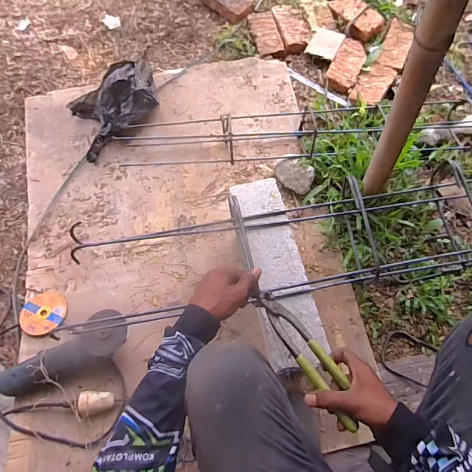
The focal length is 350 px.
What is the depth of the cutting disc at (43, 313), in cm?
82.9
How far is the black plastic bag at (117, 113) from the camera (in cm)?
96.8
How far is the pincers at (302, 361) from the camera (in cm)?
50.3
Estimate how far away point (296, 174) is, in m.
0.88
